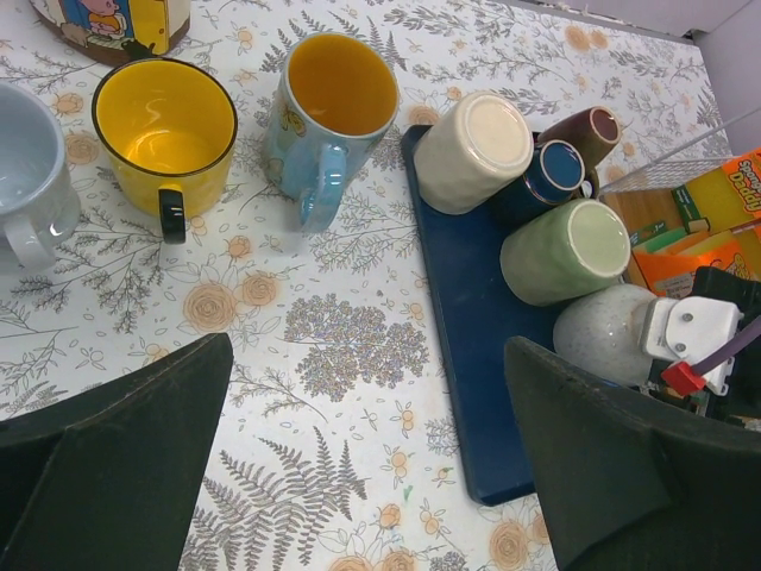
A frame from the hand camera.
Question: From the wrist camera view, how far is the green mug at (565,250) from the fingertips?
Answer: 0.303 meters.

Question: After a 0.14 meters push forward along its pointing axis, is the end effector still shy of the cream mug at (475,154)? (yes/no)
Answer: yes

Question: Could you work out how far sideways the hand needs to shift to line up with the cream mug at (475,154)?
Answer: Best guess: 0.085 meters right.

